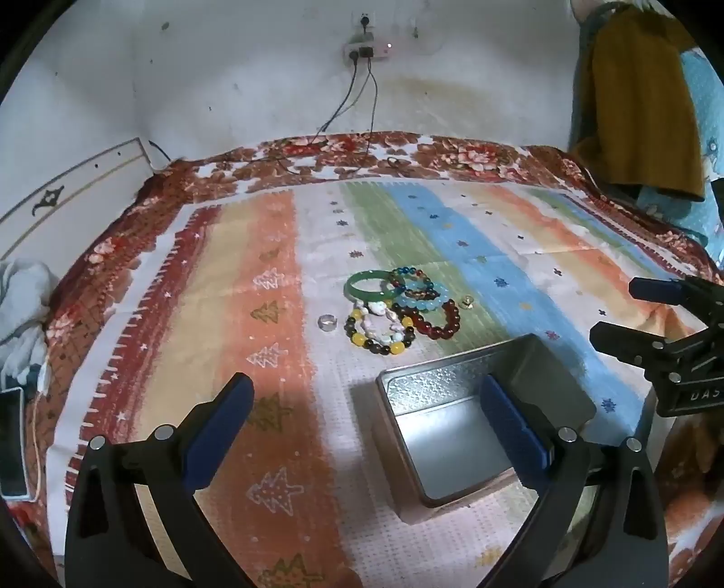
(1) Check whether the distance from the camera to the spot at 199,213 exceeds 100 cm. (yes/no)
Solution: No.
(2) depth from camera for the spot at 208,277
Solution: Depth: 37.0 cm.
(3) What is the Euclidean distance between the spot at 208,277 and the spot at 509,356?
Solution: I get 39.9 cm.
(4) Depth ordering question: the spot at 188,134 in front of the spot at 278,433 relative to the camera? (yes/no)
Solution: No.
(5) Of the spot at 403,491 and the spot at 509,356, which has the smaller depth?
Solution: The spot at 403,491 is closer.
